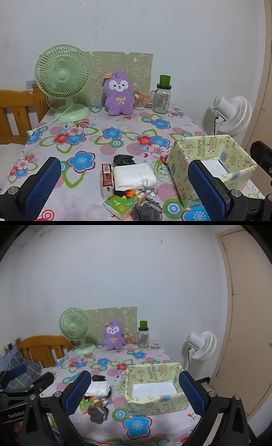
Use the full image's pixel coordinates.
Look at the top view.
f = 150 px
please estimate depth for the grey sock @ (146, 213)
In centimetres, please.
Approx. 23.8 centimetres
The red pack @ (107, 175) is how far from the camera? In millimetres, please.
Approx. 306 millimetres
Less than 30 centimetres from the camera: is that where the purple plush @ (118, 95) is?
No
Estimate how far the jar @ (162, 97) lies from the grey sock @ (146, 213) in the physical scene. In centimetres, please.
Approx. 56.1 centimetres
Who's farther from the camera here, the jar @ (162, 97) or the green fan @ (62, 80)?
The jar
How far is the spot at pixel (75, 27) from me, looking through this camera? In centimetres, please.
Approx. 62.1 centimetres
